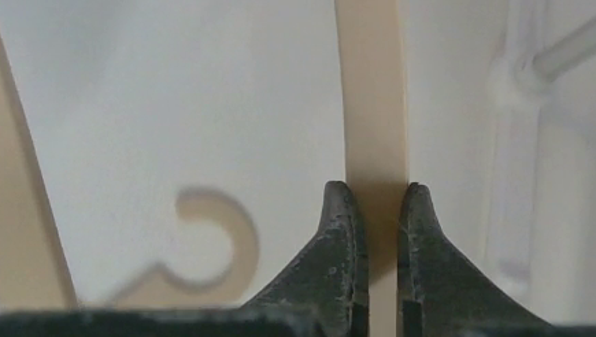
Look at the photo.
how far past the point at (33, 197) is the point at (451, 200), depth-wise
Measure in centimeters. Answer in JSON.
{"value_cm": 31.5}
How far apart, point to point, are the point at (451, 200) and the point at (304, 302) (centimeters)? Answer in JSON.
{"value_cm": 40.9}
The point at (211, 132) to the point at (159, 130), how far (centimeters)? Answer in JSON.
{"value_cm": 3.5}
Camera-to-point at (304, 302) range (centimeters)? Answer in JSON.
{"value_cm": 8.0}
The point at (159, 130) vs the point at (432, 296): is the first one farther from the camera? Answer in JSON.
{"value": true}
